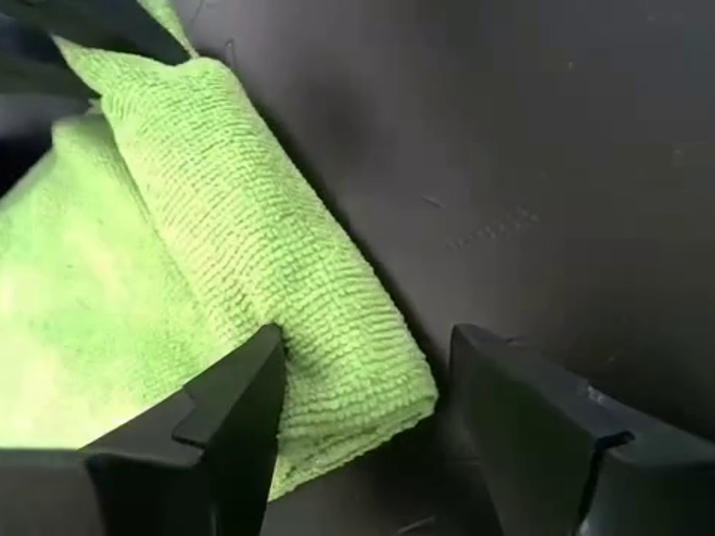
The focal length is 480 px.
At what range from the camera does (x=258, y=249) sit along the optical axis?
12.0 centimetres

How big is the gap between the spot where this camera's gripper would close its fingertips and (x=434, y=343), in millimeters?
18

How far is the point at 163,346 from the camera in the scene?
14.2 cm

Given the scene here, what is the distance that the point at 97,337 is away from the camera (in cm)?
15.4

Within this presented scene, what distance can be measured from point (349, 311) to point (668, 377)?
0.067m

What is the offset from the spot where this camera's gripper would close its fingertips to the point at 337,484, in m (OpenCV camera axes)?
(-0.009, 0.034, 0.009)

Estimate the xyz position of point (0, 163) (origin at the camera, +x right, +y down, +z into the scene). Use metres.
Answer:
(-0.159, -0.047, 0.204)

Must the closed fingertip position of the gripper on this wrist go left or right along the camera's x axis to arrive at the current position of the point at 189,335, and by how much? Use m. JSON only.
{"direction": "left", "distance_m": 0.053}

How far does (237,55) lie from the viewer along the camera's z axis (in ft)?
0.573

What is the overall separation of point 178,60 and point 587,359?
0.455ft

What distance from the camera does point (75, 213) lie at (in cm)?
16.6

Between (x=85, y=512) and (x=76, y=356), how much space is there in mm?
143

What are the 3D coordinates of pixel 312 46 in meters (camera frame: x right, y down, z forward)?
(-0.016, -0.074, 0.161)

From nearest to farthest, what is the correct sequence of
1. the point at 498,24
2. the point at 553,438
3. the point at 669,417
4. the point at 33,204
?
the point at 553,438
the point at 669,417
the point at 498,24
the point at 33,204

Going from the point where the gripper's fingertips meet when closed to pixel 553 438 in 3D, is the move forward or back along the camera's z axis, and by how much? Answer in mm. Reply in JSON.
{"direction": "back", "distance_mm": 39}

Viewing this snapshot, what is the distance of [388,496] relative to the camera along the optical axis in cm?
11.3

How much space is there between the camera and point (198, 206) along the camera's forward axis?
128 millimetres

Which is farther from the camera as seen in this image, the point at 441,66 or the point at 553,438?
the point at 441,66

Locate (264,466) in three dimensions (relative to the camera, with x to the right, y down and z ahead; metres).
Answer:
(-0.016, 0.035, 0.082)

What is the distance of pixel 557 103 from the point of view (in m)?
0.124

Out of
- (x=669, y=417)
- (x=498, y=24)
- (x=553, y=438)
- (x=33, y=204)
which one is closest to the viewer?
(x=553, y=438)

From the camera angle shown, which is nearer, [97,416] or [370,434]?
[370,434]

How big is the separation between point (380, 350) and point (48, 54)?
0.134 m

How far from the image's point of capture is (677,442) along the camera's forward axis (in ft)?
0.205

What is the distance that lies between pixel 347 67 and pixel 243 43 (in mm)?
49

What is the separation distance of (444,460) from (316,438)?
1.17 inches

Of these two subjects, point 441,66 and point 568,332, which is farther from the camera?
point 441,66
